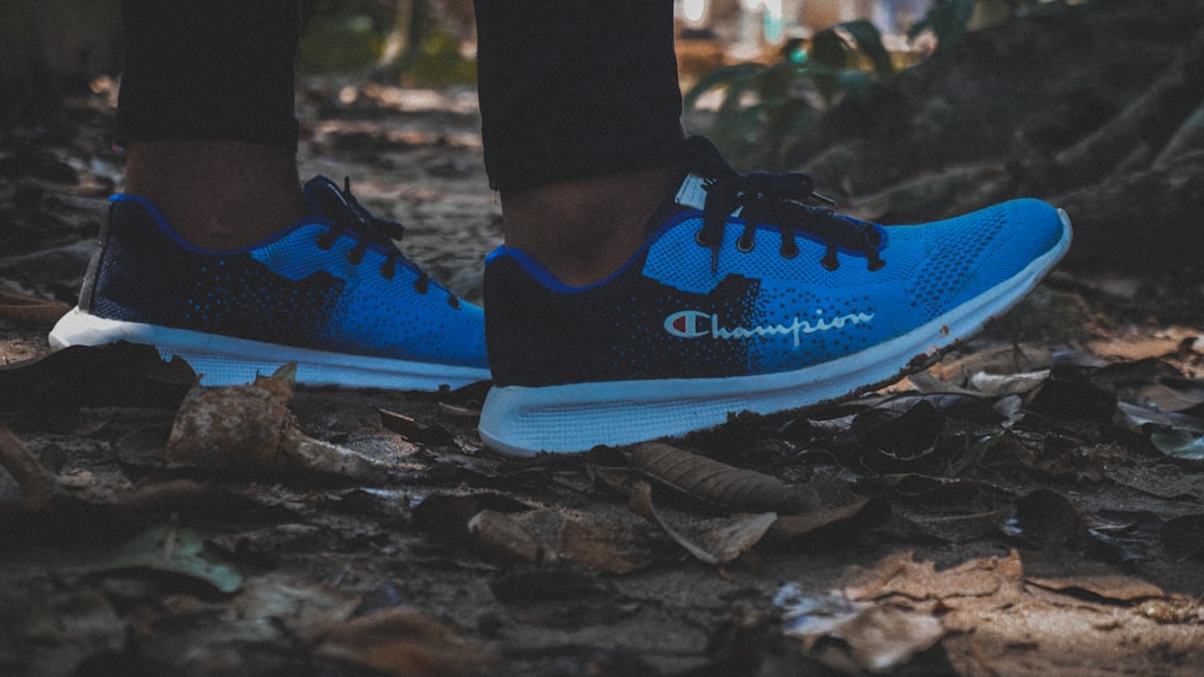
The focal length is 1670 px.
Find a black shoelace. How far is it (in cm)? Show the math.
Pixel: (773, 209)
Opposite edges: (686, 165), (884, 262)
Size in the image = √((884 − 686)² + (262 − 165)²) = 220 px
Physical size ≈ 10.9 cm
Depth = focal length × physical size / size in the image = 1670 × 10.9 / 220 = 82.7 cm
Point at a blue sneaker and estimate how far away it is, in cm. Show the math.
Pixel: (745, 311)
Opposite edges: (490, 364), (1068, 234)
Size in the image = √((1068 − 490)² + (364 − 234)²) = 592 px
Physical size ≈ 28.9 cm
Depth = focal length × physical size / size in the image = 1670 × 28.9 / 592 = 81.5 cm
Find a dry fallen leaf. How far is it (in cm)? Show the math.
Pixel: (258, 433)
Opposite edges: (176, 416), (388, 469)
Size in the image = √((388 − 176)² + (469 − 416)²) = 219 px
Physical size ≈ 9.5 cm
Depth = focal length × physical size / size in the image = 1670 × 9.5 / 219 = 72.4 cm
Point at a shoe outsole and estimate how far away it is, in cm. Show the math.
Pixel: (730, 398)
Opposite edges: (484, 441), (1067, 248)
Size in the image = √((1067 − 484)² + (441 − 248)²) = 614 px
Physical size ≈ 29.8 cm
Depth = focal length × physical size / size in the image = 1670 × 29.8 / 614 = 81.1 cm
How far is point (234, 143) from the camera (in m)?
0.869
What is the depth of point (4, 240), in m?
1.158
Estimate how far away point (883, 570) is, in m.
0.678
